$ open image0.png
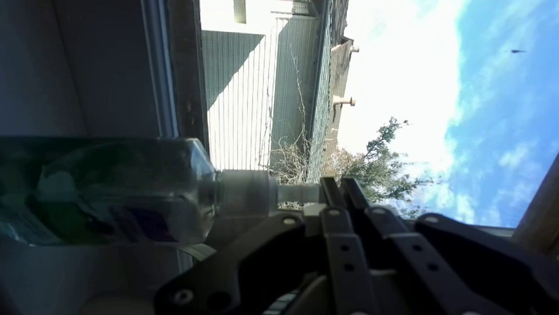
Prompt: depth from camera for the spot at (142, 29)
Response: Roughly 8.2 inches.

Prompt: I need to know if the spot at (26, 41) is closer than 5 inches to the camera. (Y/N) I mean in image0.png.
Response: N.

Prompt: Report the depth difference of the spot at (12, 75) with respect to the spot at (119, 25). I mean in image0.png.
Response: Roughly -1.2 inches.

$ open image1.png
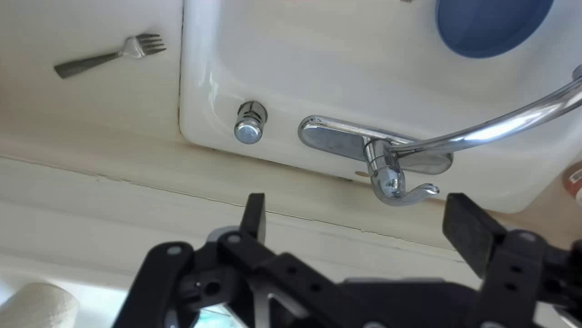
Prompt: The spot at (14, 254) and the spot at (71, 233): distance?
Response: Roughly 2.2 inches.

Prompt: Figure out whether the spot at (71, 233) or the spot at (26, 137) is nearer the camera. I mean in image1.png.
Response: The spot at (71, 233).

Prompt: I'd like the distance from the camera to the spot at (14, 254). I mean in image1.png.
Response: Roughly 14.4 inches.

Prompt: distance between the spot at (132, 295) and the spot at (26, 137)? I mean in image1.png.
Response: Roughly 21.7 inches.

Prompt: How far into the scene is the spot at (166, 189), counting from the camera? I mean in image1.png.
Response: Roughly 19.7 inches.

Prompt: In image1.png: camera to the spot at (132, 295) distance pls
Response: Roughly 3.5 inches.

